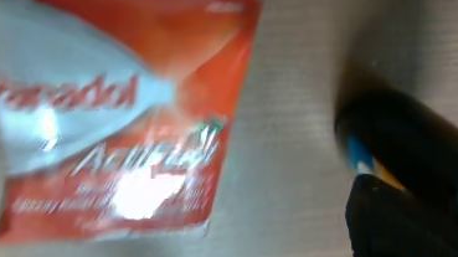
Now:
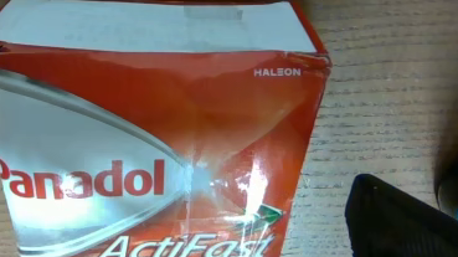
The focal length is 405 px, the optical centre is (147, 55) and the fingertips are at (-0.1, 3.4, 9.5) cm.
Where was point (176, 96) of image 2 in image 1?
[150, 22]
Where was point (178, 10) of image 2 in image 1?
out of view
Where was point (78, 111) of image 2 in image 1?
[72, 32]
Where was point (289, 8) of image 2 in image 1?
out of view
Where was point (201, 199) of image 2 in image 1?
[165, 110]
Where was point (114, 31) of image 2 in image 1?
out of view
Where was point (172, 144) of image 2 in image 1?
[145, 62]
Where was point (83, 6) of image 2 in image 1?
out of view
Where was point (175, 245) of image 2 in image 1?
[141, 153]
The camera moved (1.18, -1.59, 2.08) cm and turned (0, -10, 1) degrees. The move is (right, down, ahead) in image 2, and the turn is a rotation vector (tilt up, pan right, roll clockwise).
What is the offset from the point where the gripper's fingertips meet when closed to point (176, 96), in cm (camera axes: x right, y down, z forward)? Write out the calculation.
In image 1: (150, 22)
Lens distortion: small
With the camera's turn undone = (150, 22) rotated by (0, 10, -1) degrees = (221, 21)
Disparity in y = 21 − 96 = -75 px
Pixels from centre = 21 − 55 = -34 px
Depth = (focal length × move down − pixels from centre × move ahead) ÷ disparity = (405 × (-1.59) − (-34) × 2.08) ÷ (-75) = (-643.95 − (-70.72)) ÷ (-75) = -573.23 ÷ (-75) = 7.6 cm
Right of the camera = (x − centre x) × depth ÷ focal length = (176 − 147) × 7.6 ÷ 405 = 0.5 cm
Down from the camera = (y − centre y) × depth ÷ focal length = (96 − 55) × 7.6 ÷ 405 = 0.8 cm
Offset = (right, down, depth) − fingertips = (0.5, 0.8, 7.6) − (-0.1, 3.4, 9.5) = (0.6, -2.6, -1.9) cm
Between the fingers? no
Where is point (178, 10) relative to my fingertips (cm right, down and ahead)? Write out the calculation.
In image 1: out of view, so can't triangulate
Estimated depth ≈ 9.3 cm
Right of the camera = (x − centre x) × depth ÷ focal length = (178 − 147) × 9.3 ÷ 405 = 0.7 cm
Down from the camera = (y − centre y) × depth ÷ focal length = (10 − 55) × 9.3 ÷ 405 = -1.0 cm
Offset = (right, down, depth) − fingertips = (0.7, -1.0, 9.3) − (-0.1, 3.4, 9.5) = (0.8, -4.4, -0.2) cm
Between the fingers? no
